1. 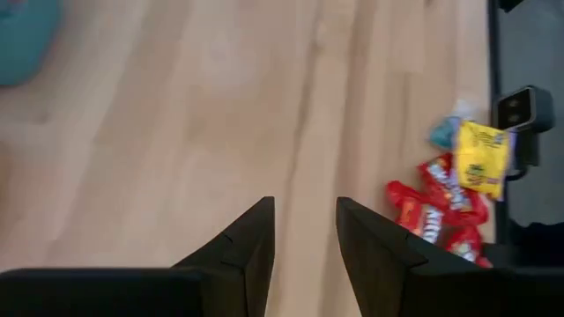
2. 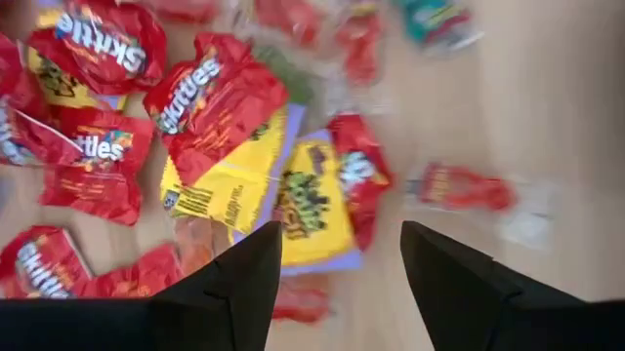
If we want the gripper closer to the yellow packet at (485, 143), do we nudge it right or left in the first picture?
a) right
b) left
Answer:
a) right
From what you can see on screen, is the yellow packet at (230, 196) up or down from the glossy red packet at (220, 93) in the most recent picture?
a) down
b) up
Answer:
a) down
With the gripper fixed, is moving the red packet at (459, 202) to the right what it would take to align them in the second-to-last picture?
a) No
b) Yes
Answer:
a) No
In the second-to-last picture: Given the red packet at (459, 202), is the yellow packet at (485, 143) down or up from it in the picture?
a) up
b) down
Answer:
a) up
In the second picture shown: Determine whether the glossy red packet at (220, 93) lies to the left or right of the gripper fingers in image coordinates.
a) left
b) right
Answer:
a) left
